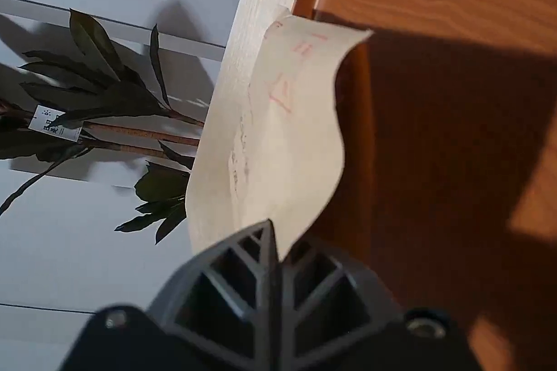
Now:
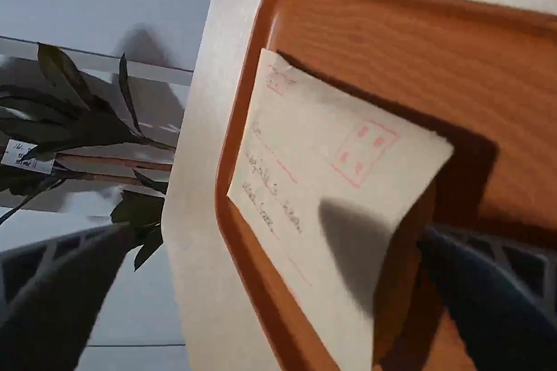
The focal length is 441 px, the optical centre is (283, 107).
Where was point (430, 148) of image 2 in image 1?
moved
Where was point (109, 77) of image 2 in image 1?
[140, 49]
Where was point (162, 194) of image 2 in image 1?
[188, 168]
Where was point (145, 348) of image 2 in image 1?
hidden
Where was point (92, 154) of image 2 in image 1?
[120, 124]
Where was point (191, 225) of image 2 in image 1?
[217, 202]
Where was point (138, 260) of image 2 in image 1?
[160, 233]
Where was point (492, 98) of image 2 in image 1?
out of view
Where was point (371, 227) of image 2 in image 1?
moved
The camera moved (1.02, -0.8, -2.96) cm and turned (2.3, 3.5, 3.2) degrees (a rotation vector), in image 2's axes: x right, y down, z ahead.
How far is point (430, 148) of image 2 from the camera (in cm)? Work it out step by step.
Match in image 1: it moved, so can't triangulate
Estimated depth ~ 12.2 cm
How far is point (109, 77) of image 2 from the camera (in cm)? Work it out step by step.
Match in image 1: (140, 49)
Lens distortion: small
Without the rotation = (140, 49) rotated by (-2.3, -3.5, -3.2) degrees = (108, 75)
Shift in y = 75 - 77 = -2 px, too small to triangulate
Estimated depth ~ 130.3 cm
